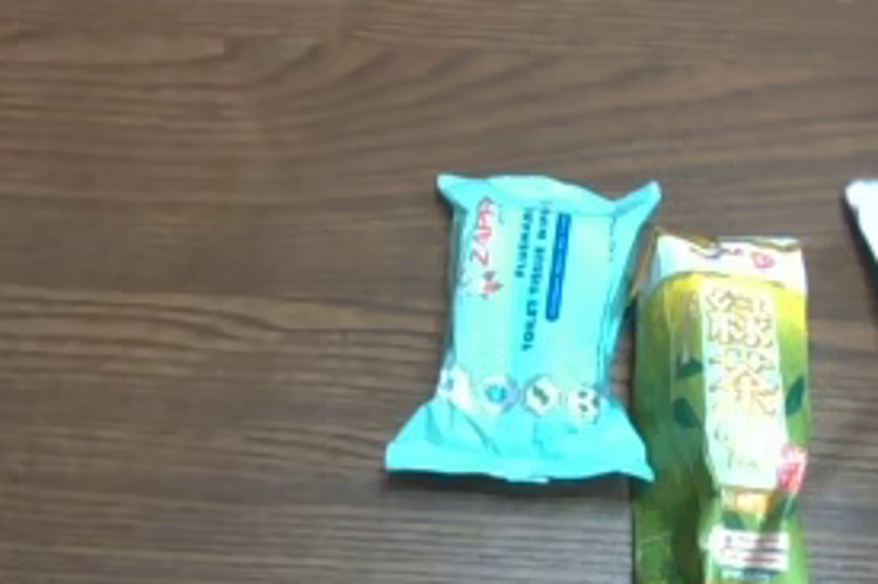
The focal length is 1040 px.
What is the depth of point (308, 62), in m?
0.43
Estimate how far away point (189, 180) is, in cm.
40.6
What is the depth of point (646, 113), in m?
0.43
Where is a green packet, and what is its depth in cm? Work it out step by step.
Position in the image: (716, 384)
Edge pixels: (649, 451), (806, 451)
Apparent size = 806 − 649 = 157 px
Physical size ≈ 5.1 cm
Distance = focal length × physical size ÷ apparent size = 1040 × 5.1 ÷ 157 = 33.8 cm
